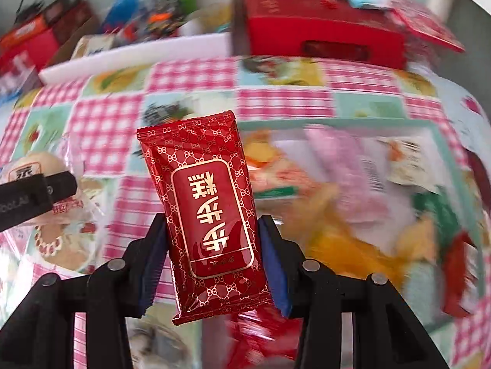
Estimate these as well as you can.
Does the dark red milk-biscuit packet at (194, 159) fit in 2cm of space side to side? no
